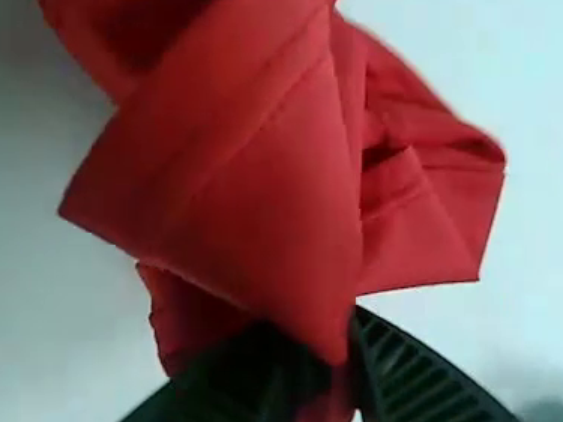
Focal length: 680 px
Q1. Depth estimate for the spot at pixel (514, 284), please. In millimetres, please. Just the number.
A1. 266

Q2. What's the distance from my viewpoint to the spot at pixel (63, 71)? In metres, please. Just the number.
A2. 0.239

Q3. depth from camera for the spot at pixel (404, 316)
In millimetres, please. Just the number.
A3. 252

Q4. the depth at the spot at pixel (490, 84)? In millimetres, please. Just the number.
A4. 281

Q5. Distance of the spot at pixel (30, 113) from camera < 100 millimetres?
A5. No

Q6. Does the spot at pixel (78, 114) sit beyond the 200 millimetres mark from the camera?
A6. Yes

